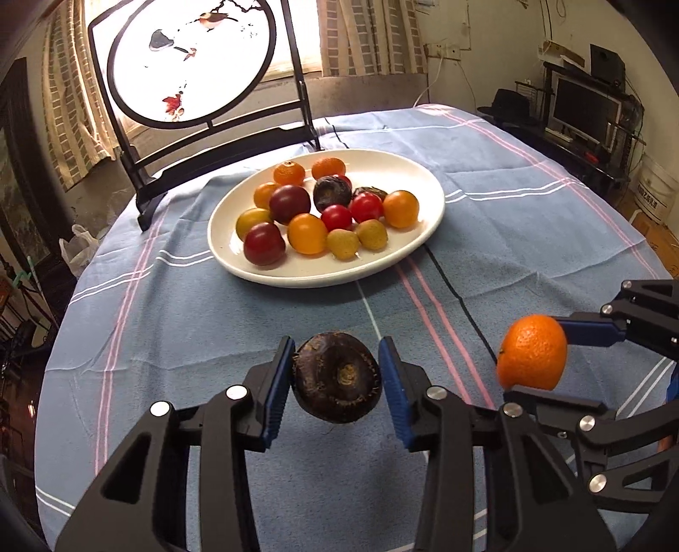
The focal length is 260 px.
Question: Between the spot at pixel (437, 400) and the spot at pixel (447, 321), what's closest to the camera?
(1) the spot at pixel (437, 400)
(2) the spot at pixel (447, 321)
Answer: (1)

Question: How far apart, point to point, are the spot at pixel (362, 386) and the spot at pixel (489, 365)?
(1) 10.8 centimetres
(2) 71.8 centimetres
(3) 20.3 centimetres
(4) 38.2 centimetres
Answer: (1)

Question: distance camera the spot at pixel (222, 328)
(1) 13.1 centimetres
(2) 31.4 centimetres
(3) 8.5 centimetres
(4) 20.3 centimetres
Answer: (4)

